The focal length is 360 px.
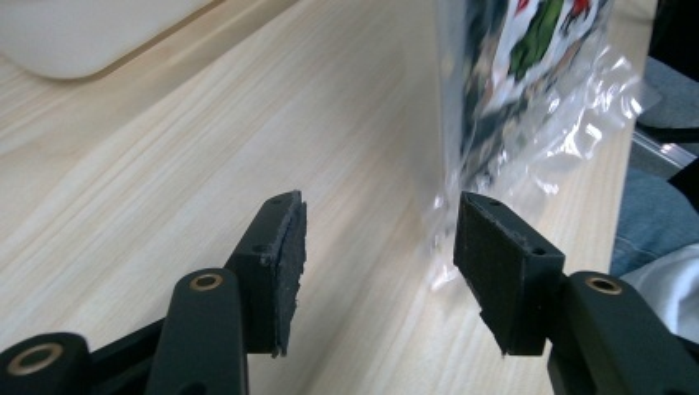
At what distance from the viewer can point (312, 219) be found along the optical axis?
16.4 cm

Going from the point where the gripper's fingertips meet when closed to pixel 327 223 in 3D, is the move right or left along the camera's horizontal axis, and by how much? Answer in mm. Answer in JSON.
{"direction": "left", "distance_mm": 20}

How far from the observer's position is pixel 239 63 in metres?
0.197

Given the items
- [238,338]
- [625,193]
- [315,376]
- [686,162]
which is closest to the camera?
[238,338]

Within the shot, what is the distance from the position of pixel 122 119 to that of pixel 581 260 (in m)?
0.238

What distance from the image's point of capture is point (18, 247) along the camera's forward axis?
13.5cm

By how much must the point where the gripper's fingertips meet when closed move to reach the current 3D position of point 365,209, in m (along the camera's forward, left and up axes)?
(0.059, 0.002, 0.002)

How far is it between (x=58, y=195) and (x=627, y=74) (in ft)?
1.198

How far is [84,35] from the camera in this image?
155 mm

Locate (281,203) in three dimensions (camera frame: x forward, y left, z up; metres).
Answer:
(0.098, 0.019, -0.001)

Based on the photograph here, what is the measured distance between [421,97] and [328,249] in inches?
4.39

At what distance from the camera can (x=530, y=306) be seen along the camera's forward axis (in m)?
0.075

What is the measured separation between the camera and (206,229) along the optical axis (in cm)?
15.3

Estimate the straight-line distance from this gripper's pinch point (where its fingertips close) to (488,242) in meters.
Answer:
0.036

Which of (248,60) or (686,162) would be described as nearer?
(248,60)

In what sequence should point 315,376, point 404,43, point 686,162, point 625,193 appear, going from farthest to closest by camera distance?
1. point 686,162
2. point 625,193
3. point 404,43
4. point 315,376

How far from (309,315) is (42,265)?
0.103 meters

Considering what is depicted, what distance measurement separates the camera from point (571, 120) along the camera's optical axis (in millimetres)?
231

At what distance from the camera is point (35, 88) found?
0.165 meters

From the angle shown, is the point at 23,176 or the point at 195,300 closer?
the point at 195,300

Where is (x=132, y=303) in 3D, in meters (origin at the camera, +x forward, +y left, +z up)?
(0.134, 0.082, -0.040)

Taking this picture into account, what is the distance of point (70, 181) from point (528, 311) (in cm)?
17.5

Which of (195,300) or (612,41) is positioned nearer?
(195,300)

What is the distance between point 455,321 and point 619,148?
17.0 centimetres

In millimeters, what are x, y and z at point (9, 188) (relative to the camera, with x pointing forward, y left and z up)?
(143, 138, 4)

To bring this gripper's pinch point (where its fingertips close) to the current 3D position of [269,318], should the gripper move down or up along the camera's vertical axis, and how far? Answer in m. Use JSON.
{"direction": "down", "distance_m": 0.018}

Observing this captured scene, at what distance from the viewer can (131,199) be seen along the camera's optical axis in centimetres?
15.2
